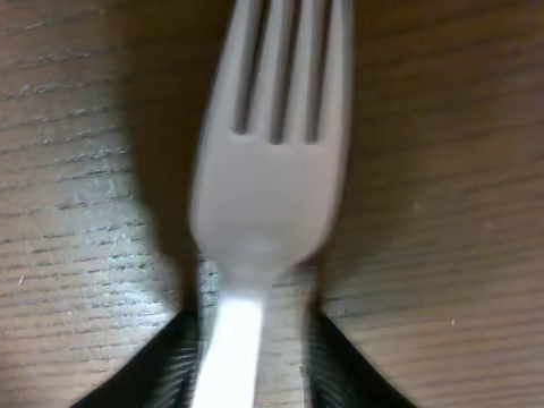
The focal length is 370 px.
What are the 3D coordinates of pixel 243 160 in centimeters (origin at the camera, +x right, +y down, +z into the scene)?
(-0.6, -0.9, 7.3)

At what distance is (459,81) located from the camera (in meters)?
0.071

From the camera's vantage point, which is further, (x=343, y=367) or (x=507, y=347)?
(x=507, y=347)

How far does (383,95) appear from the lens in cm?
7.1

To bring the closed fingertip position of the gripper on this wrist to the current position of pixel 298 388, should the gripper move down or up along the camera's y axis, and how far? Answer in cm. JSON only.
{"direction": "down", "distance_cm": 2.0}

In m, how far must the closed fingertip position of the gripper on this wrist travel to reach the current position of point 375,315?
0.033

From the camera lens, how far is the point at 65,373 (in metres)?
0.100

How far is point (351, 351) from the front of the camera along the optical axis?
0.073 m

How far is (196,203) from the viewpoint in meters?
0.077

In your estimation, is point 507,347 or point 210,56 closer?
point 210,56

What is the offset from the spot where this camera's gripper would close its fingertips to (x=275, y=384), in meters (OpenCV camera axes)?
(0.007, 0.018, 0.013)

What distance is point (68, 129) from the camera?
0.069 m

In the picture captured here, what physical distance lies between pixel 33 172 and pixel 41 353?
54mm

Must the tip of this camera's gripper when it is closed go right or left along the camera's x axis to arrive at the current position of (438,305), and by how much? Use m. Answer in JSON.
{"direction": "right", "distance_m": 0.049}

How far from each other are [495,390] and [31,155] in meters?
0.142

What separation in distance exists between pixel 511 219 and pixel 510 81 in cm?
3.2

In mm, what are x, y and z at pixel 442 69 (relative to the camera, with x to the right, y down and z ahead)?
(32, -25, 70)

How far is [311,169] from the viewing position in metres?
0.075

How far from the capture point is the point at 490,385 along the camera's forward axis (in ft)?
0.375

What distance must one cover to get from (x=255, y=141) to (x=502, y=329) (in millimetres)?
87

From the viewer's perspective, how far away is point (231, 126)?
70mm

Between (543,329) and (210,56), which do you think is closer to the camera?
(210,56)

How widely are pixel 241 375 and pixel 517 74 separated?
96mm

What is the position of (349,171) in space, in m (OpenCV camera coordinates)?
(0.016, -0.007, 0.078)
